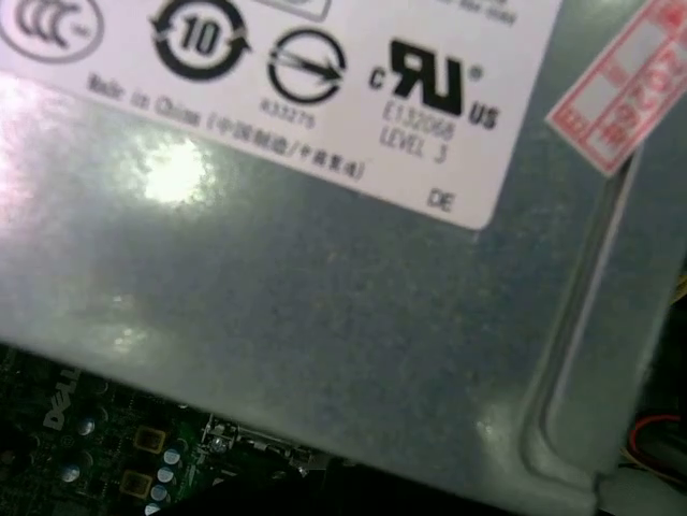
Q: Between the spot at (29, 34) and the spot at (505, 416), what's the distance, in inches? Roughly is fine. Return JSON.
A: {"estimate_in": 2}
